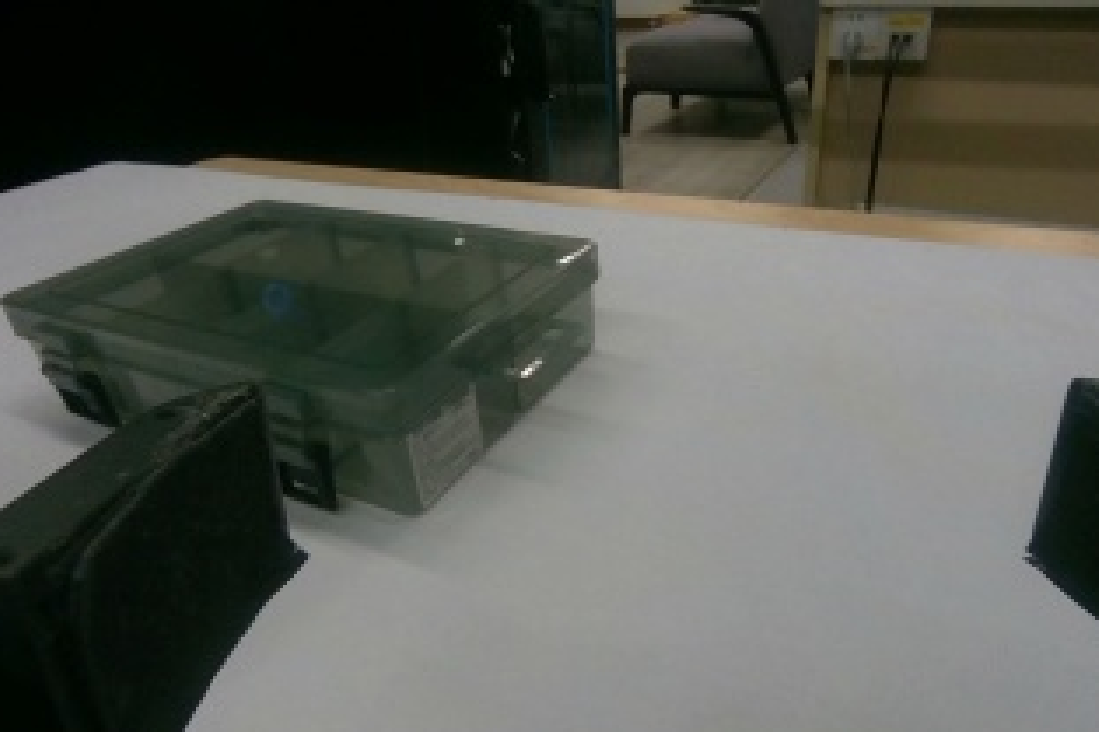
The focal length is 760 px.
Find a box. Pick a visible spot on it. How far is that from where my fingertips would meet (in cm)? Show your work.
Where the fingertips would meet: pixel (664, 464), depth ~ 11.2 cm
Box: pixel (400, 323), depth ~ 27.4 cm
Ahead = object depth - fingertip depth = 27.4 - 11.2 = 16.2 cm
Right of the fingertips ~ -8.2 cm
Down from the fingertips ~ -4.1 cm
Total distance = sqrt(ahead**2 + right**2 + down**2) = sqrt(16.2**2 + (-8.2)**2 + (-4.1)**2) = 18.6 cm
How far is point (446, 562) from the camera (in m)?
0.224
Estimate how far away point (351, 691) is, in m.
0.186
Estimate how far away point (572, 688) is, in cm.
18.3
